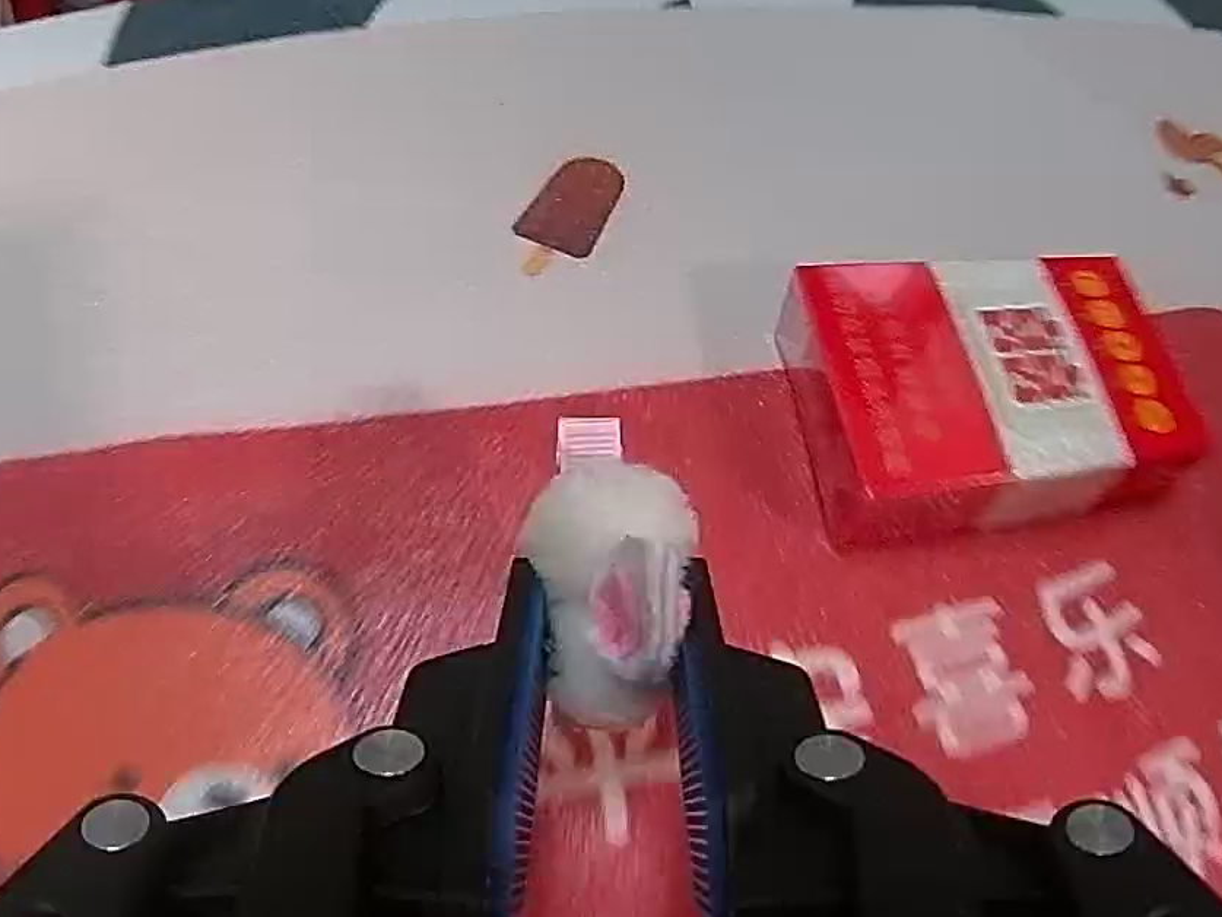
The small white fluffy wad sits four inches from the camera.
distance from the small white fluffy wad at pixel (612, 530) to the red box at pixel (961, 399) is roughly four inches
